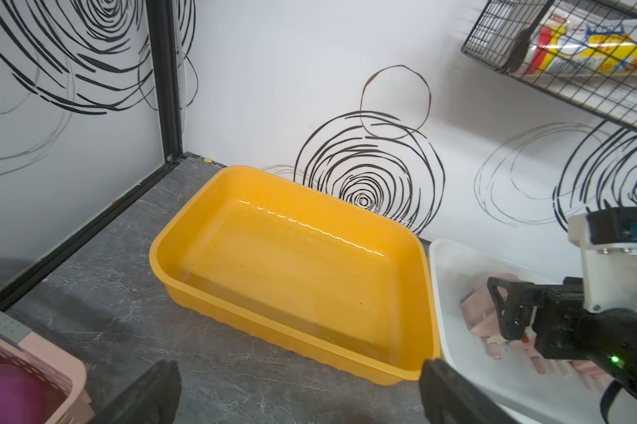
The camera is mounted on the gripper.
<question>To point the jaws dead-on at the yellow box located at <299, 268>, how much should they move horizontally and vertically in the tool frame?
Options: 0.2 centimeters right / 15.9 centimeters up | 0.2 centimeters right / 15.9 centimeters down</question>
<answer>0.2 centimeters right / 15.9 centimeters down</answer>
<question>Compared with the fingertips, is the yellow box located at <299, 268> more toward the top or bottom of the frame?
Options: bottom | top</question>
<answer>top</answer>
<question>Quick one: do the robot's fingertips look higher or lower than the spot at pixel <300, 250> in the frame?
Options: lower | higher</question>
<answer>lower</answer>
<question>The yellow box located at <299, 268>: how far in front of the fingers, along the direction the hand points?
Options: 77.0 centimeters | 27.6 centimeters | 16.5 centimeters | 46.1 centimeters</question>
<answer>27.6 centimeters</answer>
